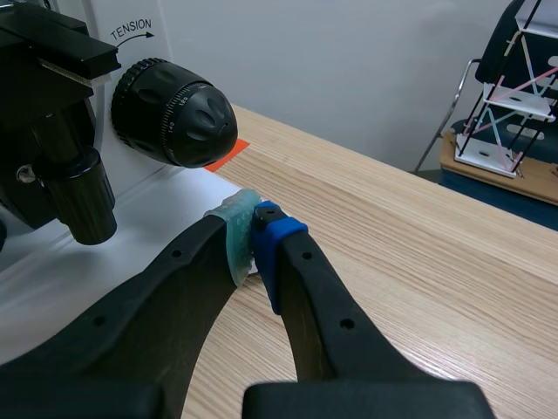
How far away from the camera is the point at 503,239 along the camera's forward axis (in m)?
0.324

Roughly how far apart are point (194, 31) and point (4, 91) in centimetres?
119.6

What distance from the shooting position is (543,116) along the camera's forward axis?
784 millimetres

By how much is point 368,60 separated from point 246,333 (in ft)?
3.611

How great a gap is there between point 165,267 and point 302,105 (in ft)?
4.140

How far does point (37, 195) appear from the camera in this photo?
185 millimetres

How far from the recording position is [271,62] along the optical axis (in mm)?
1168

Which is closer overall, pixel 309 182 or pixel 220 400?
pixel 220 400

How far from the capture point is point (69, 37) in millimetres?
114

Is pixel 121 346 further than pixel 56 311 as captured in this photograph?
No

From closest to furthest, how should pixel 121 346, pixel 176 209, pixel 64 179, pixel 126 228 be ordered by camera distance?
pixel 121 346 → pixel 64 179 → pixel 126 228 → pixel 176 209

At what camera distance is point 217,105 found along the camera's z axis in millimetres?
182

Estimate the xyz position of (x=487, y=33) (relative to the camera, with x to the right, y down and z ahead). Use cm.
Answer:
(60.5, -51.8, 100.2)

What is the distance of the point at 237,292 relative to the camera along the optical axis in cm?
25.9

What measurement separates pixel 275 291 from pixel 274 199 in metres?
0.236

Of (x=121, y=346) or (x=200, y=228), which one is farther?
(x=200, y=228)

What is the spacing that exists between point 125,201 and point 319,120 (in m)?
1.158

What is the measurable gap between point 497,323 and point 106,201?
282mm

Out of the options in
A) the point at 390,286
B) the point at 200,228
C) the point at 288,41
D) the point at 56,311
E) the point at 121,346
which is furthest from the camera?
the point at 288,41

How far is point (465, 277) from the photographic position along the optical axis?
288mm

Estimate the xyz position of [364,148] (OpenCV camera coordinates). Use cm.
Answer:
(31.5, -23.0, 134.0)

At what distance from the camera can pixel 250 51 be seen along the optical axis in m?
1.153

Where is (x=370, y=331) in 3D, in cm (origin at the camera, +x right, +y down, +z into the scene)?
(1.7, 2.4, 6.6)
